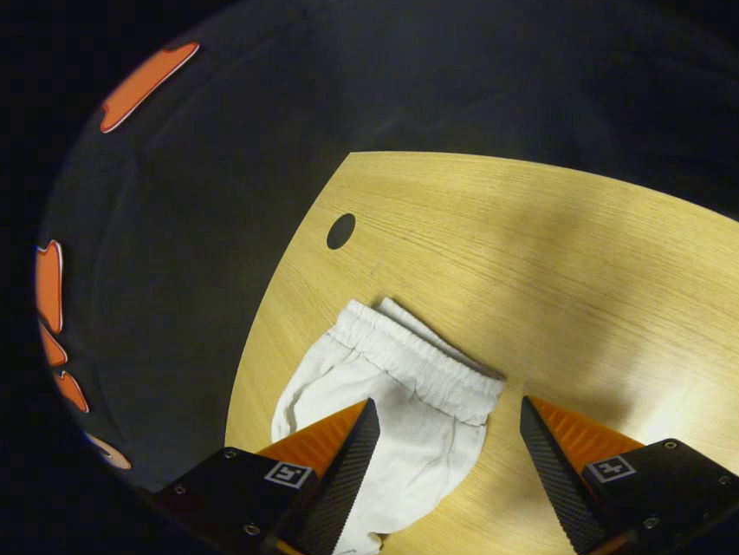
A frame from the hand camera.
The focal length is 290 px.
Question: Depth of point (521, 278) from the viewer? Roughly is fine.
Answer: Around 0.19 m.

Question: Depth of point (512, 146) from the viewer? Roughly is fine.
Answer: Around 0.41 m.

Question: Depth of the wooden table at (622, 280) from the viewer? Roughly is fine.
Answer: Around 0.13 m.

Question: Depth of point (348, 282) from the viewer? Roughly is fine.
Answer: Around 0.33 m.

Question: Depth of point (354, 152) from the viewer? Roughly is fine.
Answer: Around 0.50 m.

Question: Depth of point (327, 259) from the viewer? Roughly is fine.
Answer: Around 0.38 m.

